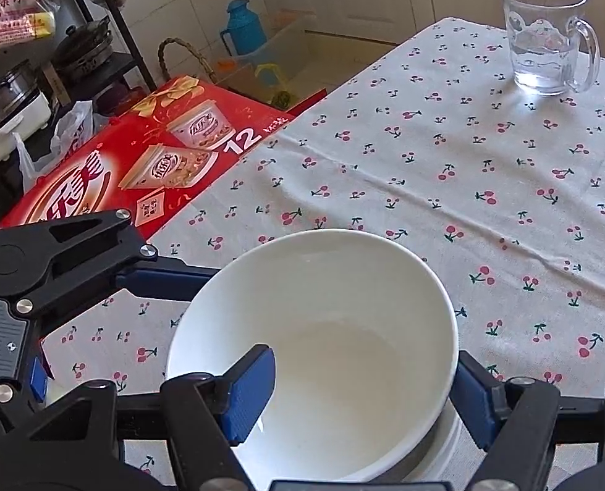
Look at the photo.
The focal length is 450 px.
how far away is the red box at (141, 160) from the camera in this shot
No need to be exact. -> 22 inches
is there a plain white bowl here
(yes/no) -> yes
